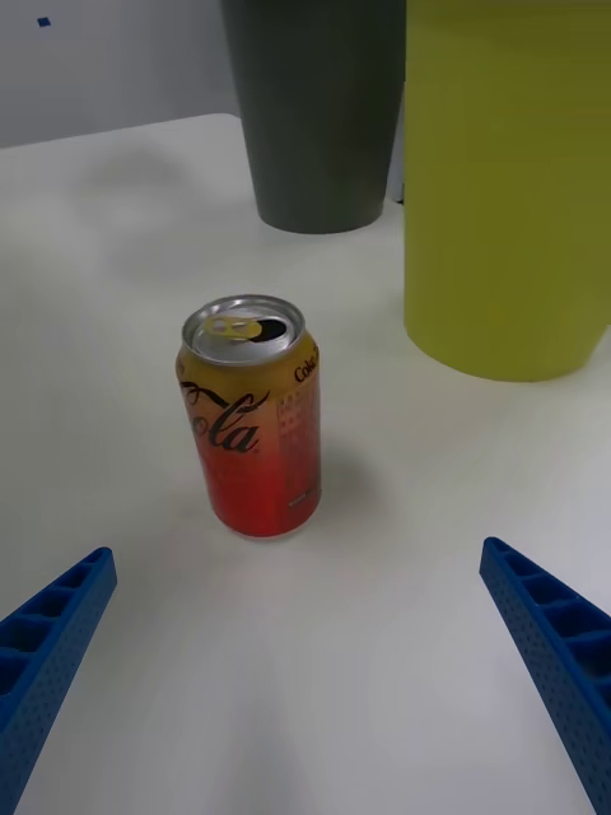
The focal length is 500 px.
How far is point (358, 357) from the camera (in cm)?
41.5
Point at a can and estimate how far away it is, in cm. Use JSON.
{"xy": [253, 433], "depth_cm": 22.5}
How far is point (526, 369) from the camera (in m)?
0.37
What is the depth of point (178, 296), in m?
0.50
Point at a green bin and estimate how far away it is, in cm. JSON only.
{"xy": [508, 191], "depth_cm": 28.9}
